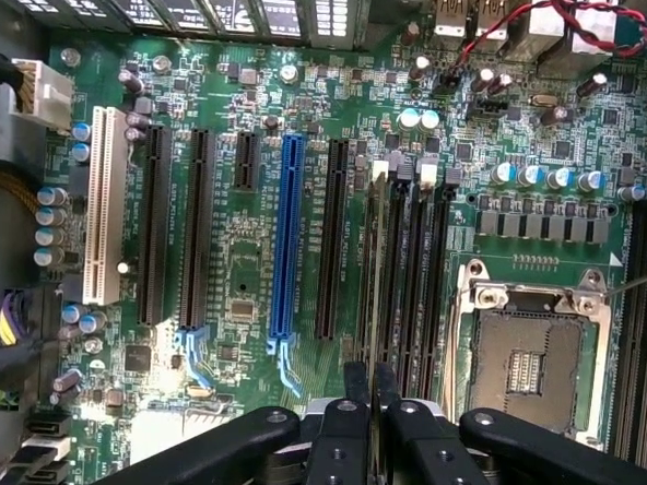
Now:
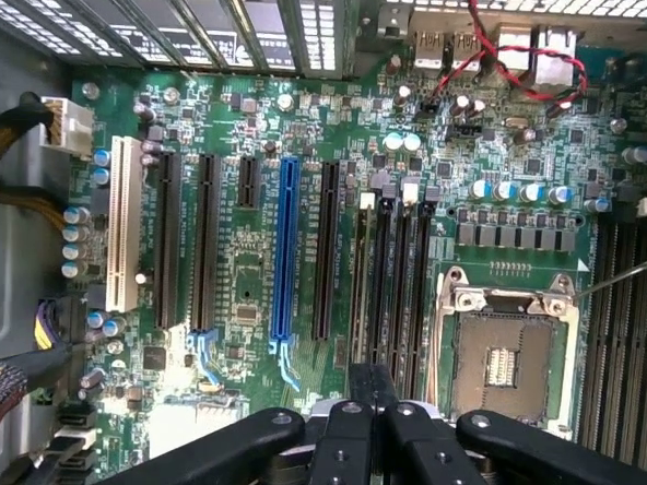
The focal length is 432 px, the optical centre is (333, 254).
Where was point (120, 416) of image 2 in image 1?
[98, 423]
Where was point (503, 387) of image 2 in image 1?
[526, 394]
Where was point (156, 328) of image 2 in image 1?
[140, 324]
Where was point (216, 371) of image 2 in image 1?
[208, 374]
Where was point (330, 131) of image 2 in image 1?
[338, 107]
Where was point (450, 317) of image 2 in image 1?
[469, 315]
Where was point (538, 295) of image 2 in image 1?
[566, 292]
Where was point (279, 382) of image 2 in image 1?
[277, 387]
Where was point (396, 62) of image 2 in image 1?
[413, 30]
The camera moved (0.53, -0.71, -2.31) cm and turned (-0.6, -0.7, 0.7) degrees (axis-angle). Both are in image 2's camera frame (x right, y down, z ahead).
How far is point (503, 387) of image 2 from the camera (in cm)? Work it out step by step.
Match in image 1: (526, 394)
Lens distortion: small
With the camera's turn undone = (526, 394) rotated by (0.6, 0.7, -0.7) degrees = (533, 387)
Disparity in x = 533 - 503 = 30 px
Pixels from centre = 533 - 333 = 200 px
Depth = (focal length · move right - pixels from centre · move ahead) / disparity = (432 · 0.53 - 200 · (-2.31)) / 30 = (228.96 - (-462)) / 30 = 690.96 / 30 = 23.0 cm
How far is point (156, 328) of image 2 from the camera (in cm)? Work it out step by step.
Match in image 1: (140, 324)
Lens distortion: small
With the camera's turn undone = (140, 324) rotated by (0.6, 0.7, -0.7) degrees = (147, 321)
Disparity in x = 147 - 156 = -9 px, too small to triangulate
Depth ≈ 21.4 cm
